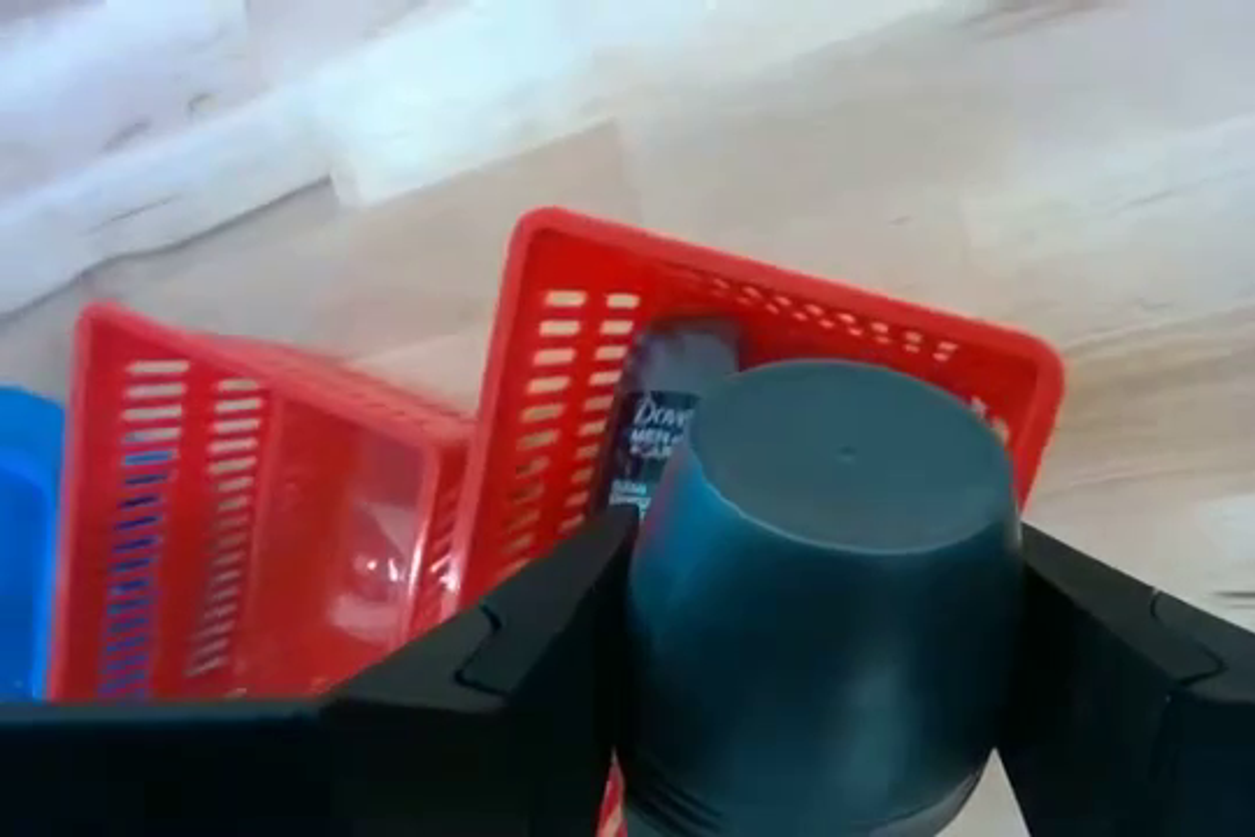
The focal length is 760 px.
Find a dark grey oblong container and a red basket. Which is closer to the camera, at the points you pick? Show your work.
Dark grey oblong container: pixel (828, 566), depth ≈ 6.9 cm
Red basket: pixel (261, 484), depth ≈ 25.7 cm
Depths: 6.9 < 25.7
Closer: dark grey oblong container
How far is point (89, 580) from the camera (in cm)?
21.6
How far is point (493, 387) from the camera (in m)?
0.170
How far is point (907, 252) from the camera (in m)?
0.196
